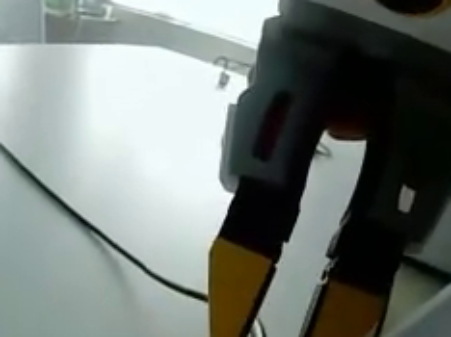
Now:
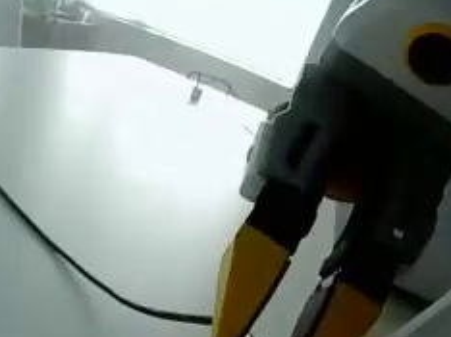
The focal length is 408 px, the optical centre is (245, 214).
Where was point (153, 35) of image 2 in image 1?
[177, 26]
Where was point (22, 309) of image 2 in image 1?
[51, 287]
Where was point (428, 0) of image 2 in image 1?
moved
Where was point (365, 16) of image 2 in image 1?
moved
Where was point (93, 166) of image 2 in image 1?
[122, 150]
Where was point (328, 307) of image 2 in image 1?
moved
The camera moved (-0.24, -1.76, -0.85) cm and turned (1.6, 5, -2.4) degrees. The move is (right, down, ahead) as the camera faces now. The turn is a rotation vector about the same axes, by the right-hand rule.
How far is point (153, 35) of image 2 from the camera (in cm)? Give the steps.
In image 1: (177, 26)
Lens distortion: too large to triangulate
Depth by eye ≈ 243.7 cm
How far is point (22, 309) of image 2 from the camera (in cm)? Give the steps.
In image 1: (51, 287)
Lens distortion: too large to triangulate
Depth by eye ≈ 29.6 cm
